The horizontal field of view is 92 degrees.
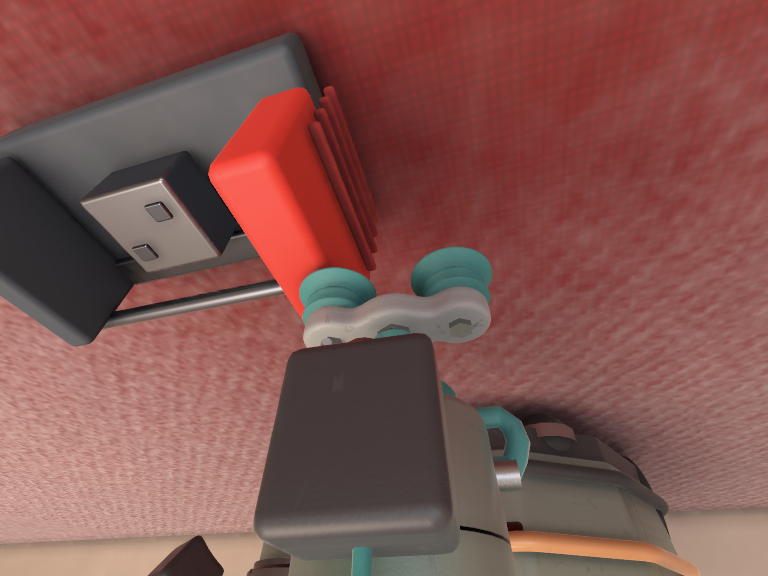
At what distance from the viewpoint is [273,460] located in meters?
0.06

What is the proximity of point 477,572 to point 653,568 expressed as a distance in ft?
1.64

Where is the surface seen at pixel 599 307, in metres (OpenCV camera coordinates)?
(0.218, 0.020, 0.375)

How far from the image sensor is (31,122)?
258 mm

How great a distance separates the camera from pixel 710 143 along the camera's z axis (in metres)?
0.26

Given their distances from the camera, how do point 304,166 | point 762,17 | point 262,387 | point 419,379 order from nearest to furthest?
point 419,379
point 304,166
point 762,17
point 262,387

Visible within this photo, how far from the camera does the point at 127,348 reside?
44.4cm

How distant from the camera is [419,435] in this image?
0.06m

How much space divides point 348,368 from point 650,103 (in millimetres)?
280

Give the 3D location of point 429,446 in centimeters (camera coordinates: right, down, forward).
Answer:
(0.7, 2.6, 6.0)

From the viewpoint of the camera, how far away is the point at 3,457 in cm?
70.2

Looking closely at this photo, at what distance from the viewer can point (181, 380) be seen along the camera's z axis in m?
0.49

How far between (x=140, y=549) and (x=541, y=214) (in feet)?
4.78

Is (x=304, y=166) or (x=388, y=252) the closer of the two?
(x=304, y=166)

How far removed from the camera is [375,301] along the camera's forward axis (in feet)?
0.44

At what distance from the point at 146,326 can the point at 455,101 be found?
39.2cm

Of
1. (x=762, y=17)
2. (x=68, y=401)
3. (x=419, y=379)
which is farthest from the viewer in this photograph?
(x=68, y=401)

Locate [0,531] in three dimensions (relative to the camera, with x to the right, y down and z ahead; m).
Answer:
(-1.172, 0.744, 1.132)

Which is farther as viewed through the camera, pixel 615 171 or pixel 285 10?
pixel 615 171

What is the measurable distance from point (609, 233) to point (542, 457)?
0.958 feet

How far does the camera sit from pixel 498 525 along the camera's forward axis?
8.0 centimetres

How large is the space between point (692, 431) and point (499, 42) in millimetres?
638

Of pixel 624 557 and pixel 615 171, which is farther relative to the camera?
pixel 624 557
